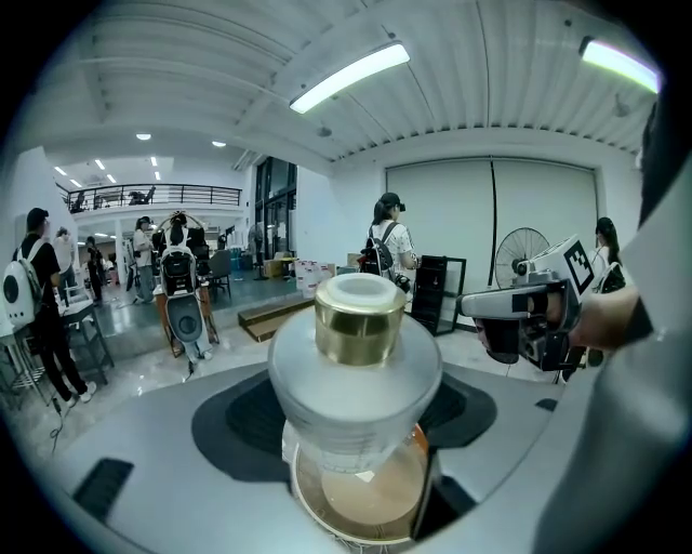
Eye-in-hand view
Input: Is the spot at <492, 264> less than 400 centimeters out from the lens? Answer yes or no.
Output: yes
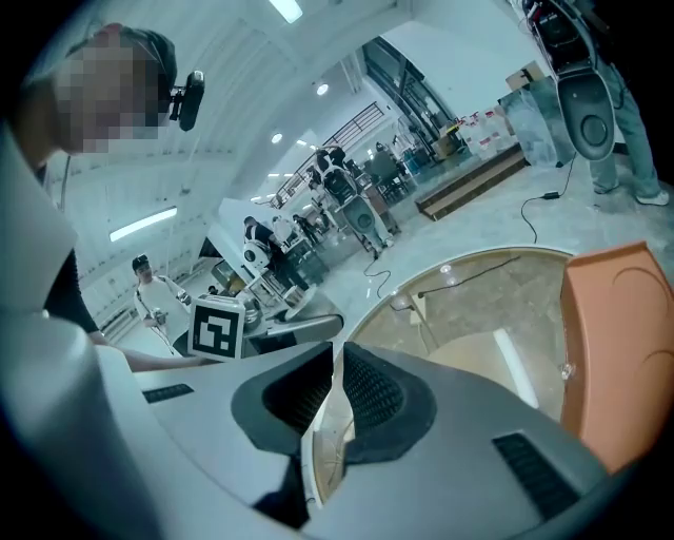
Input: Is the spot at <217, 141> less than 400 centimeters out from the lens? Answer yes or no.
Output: yes
